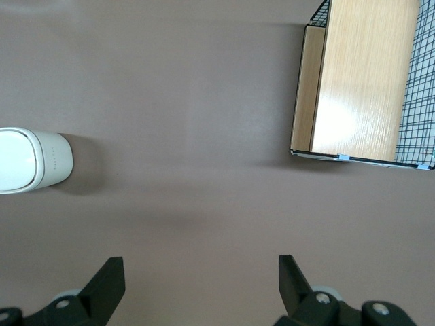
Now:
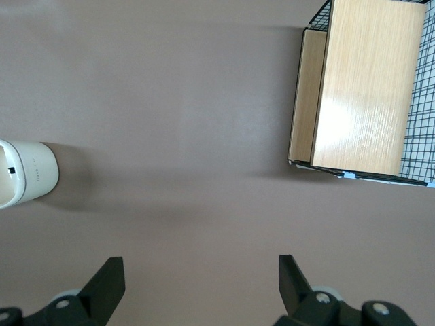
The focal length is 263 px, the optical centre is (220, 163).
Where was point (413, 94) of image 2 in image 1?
[407, 85]
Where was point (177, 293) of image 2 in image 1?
[184, 276]
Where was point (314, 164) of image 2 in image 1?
[313, 150]
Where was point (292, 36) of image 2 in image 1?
[294, 32]
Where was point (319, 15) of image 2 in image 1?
[319, 11]
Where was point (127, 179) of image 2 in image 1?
[137, 167]
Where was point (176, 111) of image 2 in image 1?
[184, 103]
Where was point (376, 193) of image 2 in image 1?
[375, 183]
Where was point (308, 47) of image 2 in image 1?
[310, 43]
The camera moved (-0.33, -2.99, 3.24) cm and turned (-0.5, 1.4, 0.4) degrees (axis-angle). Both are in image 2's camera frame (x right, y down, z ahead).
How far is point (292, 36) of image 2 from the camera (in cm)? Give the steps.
In image 1: (294, 32)
Lens distortion: small
Without the rotation = (294, 32) rotated by (0.5, -1.4, -0.4) degrees = (286, 29)
Disparity in y = 29 - 36 = -7 px, too small to triangulate
Estimated depth ≈ 57.7 cm
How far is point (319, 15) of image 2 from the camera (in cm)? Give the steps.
In image 1: (319, 11)
Lens distortion: small
Without the rotation = (319, 11) rotated by (0.5, -1.4, -0.4) degrees = (311, 9)
Disparity in x = 311 - 319 = -8 px, too small to triangulate
Estimated depth ≈ 51.4 cm
